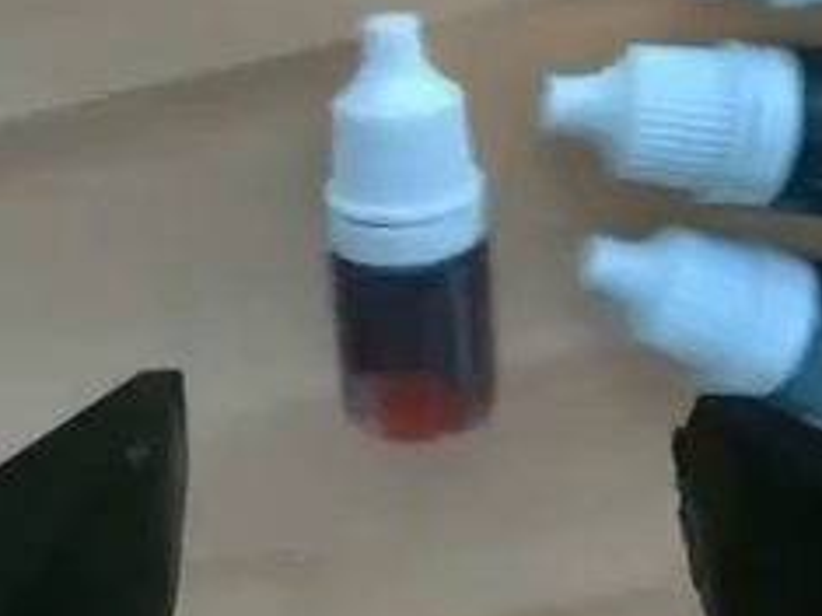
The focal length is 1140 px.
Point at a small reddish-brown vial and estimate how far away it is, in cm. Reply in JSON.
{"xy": [407, 190], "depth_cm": 12.1}
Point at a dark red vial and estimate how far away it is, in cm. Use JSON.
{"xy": [414, 313], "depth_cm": 12.6}
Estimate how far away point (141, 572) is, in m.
0.09
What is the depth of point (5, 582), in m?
0.07
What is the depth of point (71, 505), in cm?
7.5
